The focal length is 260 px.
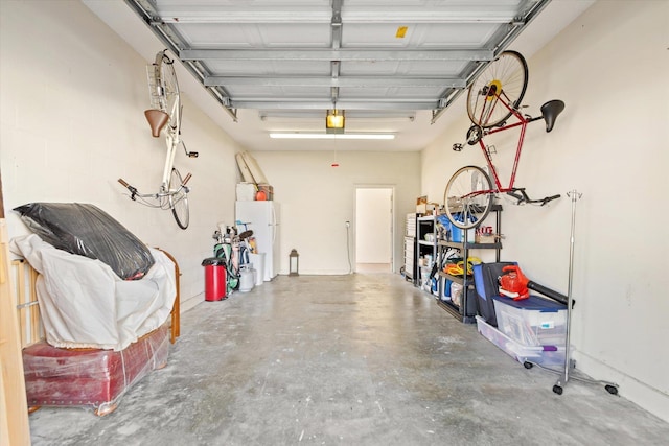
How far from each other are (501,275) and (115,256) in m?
3.37

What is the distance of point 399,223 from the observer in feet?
20.4

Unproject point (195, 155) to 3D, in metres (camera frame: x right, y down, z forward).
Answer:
(-1.76, -0.86, 3.31)

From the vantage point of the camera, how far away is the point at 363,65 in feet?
8.77

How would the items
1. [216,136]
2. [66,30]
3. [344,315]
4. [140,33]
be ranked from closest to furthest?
[66,30]
[140,33]
[344,315]
[216,136]

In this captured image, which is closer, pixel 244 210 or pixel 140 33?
pixel 140 33

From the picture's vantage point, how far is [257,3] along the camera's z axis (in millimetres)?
1892

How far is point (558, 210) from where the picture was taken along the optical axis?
2.33 metres

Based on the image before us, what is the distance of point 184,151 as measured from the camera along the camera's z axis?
350cm

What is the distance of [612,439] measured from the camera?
1.42 meters

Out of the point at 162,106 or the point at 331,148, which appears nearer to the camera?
the point at 162,106

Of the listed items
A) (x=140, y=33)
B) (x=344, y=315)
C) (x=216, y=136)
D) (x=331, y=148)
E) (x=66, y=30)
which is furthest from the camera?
(x=331, y=148)

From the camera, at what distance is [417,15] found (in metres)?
1.92

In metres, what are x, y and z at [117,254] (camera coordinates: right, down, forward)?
(-1.53, 0.22, 1.84)

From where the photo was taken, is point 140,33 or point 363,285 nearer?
point 140,33

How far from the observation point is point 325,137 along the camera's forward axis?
5.02 metres

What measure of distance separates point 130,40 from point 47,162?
147 cm

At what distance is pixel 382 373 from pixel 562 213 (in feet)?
6.81

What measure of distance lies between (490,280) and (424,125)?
2886 millimetres

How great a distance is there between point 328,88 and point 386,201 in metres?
5.20

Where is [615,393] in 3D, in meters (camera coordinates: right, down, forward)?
(1.91, 1.16, 1.77)

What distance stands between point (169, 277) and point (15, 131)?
50.6 inches

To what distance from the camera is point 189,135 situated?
3.64m
